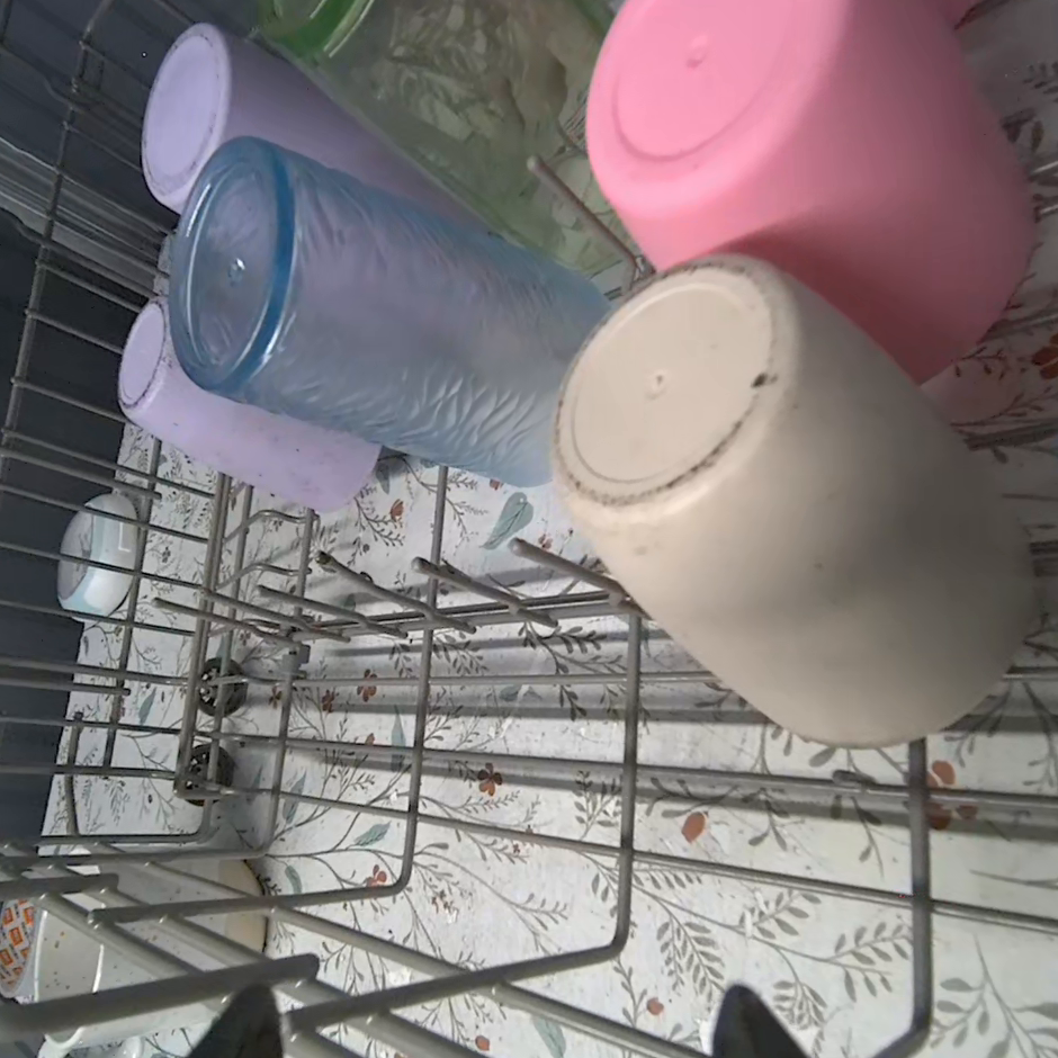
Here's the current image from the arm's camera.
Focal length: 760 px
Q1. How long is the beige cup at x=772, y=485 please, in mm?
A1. 116

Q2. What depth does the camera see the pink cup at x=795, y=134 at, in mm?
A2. 136

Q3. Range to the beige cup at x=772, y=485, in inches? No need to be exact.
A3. 5

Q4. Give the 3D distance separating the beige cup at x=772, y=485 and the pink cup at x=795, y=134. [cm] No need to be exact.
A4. 6

